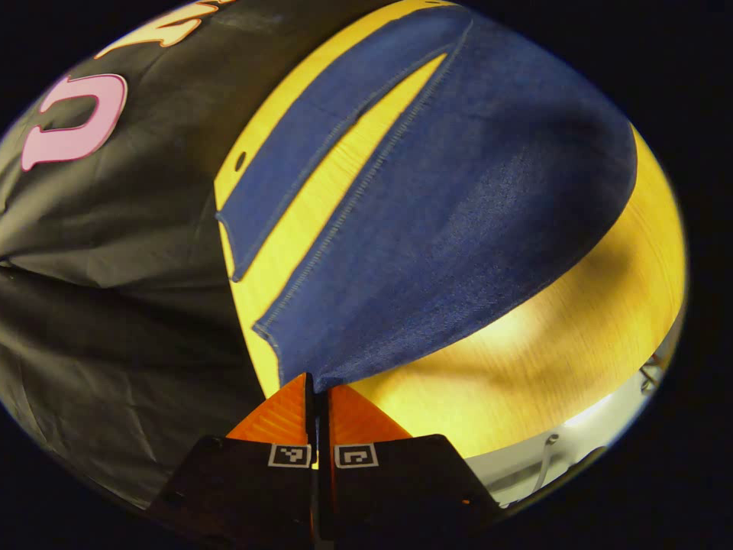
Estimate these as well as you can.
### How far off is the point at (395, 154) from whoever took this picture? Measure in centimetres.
Somewhere near 18.2cm.

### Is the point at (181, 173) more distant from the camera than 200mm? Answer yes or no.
Yes

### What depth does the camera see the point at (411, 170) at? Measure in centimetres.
Depth: 17.4cm.

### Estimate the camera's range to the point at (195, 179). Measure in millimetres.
Maybe 487mm.

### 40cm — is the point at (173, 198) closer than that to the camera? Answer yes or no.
No

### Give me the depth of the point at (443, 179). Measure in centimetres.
Approximately 15.8cm.

